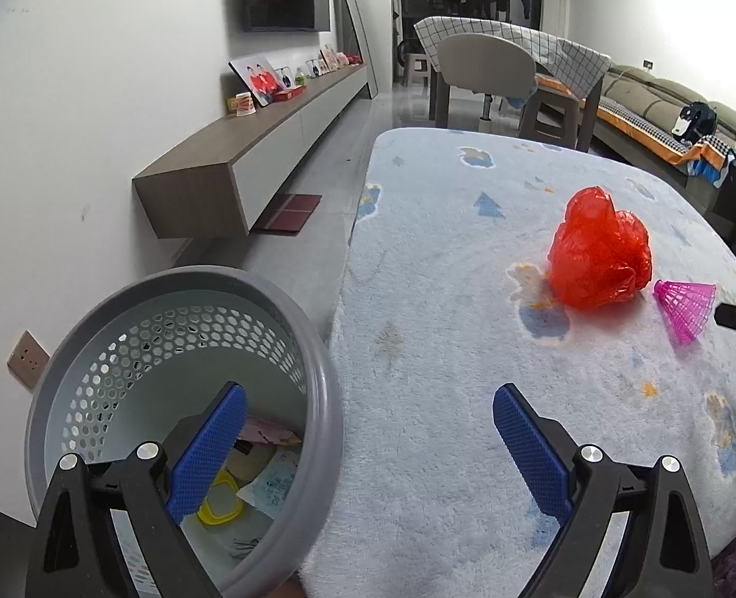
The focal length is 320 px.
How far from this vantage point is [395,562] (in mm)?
116

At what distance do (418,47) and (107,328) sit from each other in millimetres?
4680

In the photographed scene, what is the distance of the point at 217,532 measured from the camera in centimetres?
29.0

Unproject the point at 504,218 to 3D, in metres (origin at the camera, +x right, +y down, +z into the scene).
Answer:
(0.148, -0.087, 0.317)

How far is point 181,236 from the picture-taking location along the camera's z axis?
2.525 ft

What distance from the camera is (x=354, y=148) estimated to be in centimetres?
167.6

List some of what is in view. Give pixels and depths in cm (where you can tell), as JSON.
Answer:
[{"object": "yellow ring", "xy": [221, 497]}, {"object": "grey perforated bin", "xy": [313, 365], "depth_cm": 17.3}, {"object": "floating brown cabinet", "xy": [245, 155], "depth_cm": 68.0}]

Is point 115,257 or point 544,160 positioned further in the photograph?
point 115,257

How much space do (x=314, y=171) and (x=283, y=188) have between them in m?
0.214

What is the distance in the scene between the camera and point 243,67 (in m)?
0.946

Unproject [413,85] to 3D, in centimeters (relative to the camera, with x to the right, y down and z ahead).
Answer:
(57.1, -271.2, 339.3)

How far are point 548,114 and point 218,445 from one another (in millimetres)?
3392

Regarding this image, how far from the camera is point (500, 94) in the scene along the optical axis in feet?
3.124

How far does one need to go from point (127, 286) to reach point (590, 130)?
1742 millimetres

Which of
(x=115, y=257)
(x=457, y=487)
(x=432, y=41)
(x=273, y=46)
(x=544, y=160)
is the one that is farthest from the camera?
(x=273, y=46)

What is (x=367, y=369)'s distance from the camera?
197 millimetres

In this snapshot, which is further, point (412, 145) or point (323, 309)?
point (323, 309)

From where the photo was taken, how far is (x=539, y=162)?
44.5cm
